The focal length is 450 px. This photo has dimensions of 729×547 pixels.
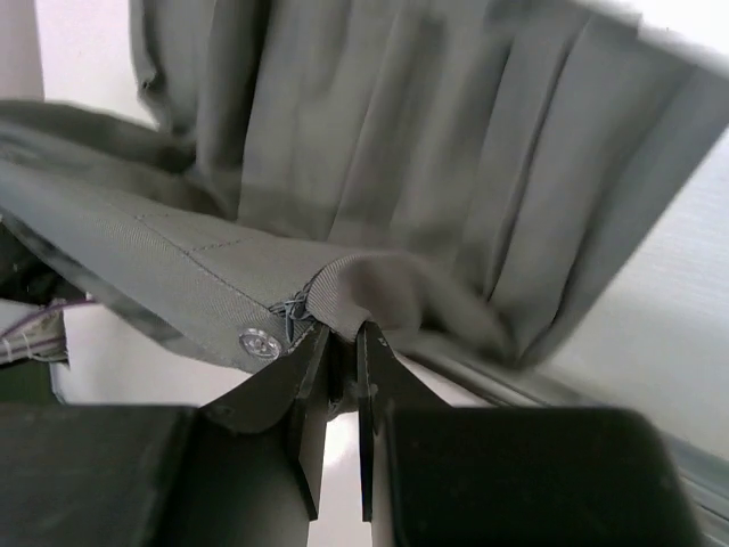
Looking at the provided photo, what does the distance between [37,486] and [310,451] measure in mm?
56

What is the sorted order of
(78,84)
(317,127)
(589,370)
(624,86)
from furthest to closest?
(78,84) > (317,127) > (589,370) > (624,86)

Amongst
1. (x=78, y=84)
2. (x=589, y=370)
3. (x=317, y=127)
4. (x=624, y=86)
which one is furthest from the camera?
(x=78, y=84)

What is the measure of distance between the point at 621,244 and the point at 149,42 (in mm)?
405

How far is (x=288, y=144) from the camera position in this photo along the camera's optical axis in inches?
13.48

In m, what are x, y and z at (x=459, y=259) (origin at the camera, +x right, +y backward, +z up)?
(0.059, -0.270, 0.011)

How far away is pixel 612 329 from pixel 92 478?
0.845 feet

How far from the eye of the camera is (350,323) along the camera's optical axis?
0.135 metres

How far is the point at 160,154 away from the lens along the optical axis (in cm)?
37.8

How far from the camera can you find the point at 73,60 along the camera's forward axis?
523 millimetres

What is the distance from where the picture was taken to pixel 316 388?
9.3 centimetres

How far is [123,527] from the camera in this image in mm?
29

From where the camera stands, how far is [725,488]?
22.2 cm

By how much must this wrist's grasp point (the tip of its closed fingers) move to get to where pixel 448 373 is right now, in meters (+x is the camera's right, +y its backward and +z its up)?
(0.065, -0.156, -0.049)

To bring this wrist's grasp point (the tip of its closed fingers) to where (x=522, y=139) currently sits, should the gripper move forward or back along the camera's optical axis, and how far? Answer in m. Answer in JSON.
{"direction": "forward", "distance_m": 0.087}

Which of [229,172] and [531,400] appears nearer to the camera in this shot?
[531,400]

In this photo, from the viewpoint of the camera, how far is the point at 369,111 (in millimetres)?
287

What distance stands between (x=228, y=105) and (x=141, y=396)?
42.6 centimetres

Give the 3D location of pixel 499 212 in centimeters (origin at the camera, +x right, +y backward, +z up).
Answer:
(7.7, -25.0, 3.7)

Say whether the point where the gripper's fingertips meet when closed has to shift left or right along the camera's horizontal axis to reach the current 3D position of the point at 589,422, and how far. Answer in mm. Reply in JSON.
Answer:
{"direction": "right", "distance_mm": 24}

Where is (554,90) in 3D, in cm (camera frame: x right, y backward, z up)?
(9.6, -22.3, 9.4)

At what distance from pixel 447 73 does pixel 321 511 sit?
0.364m

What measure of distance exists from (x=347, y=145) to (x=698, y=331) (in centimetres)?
23.0

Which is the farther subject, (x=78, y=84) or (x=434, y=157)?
(x=78, y=84)

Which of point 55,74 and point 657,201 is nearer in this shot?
point 657,201

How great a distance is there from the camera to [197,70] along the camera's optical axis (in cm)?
36.9

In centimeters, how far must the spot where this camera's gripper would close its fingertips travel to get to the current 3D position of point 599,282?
15.7
